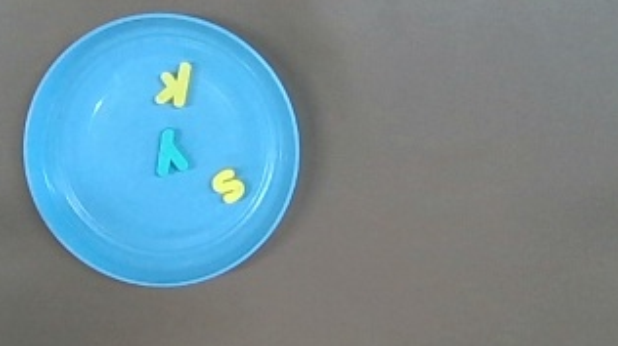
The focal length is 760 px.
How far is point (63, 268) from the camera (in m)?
0.577
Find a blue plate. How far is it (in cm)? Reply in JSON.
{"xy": [81, 184], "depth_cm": 56.3}
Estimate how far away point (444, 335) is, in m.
0.578
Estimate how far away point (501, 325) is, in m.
0.577
